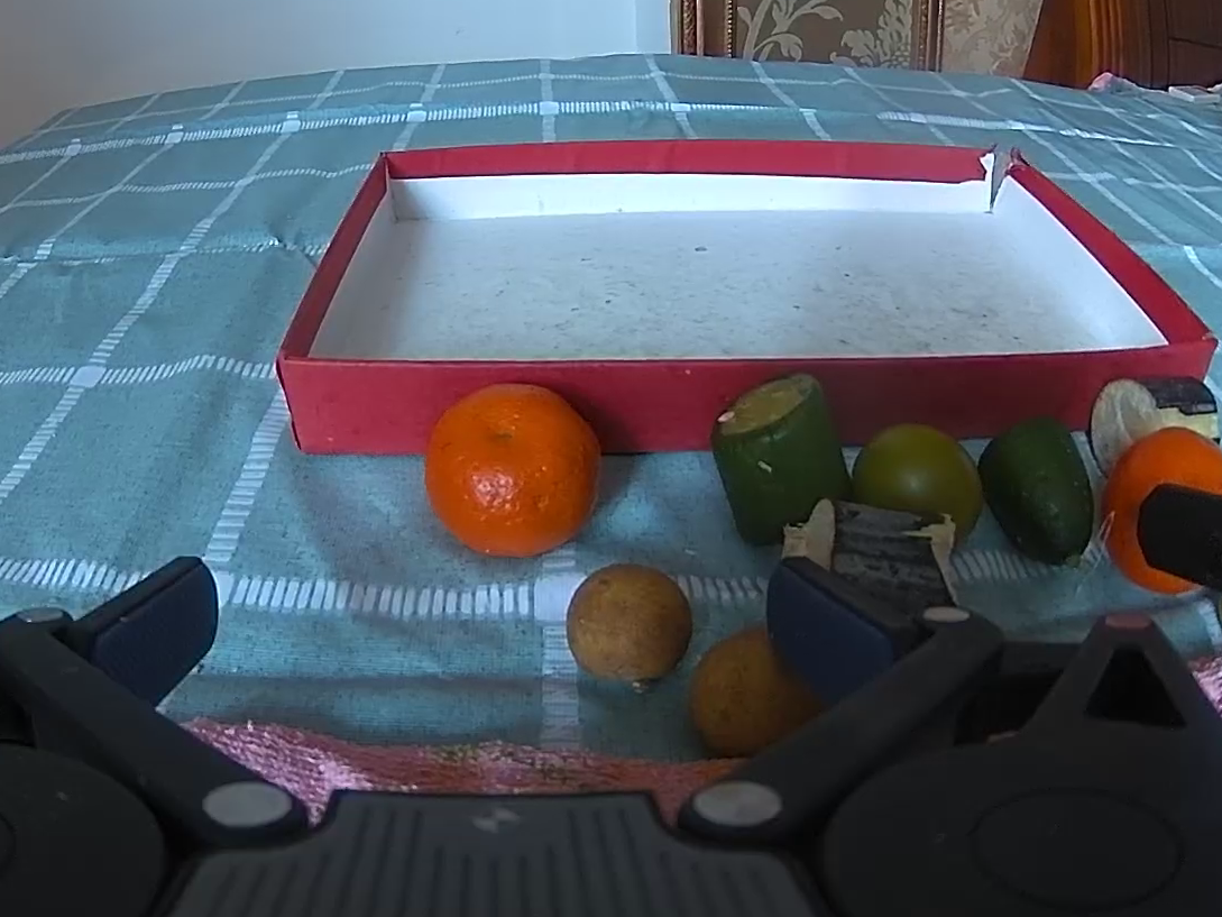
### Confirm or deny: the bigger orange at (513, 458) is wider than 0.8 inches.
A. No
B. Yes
B. Yes

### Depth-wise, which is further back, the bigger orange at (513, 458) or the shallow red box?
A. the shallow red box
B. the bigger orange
A. the shallow red box

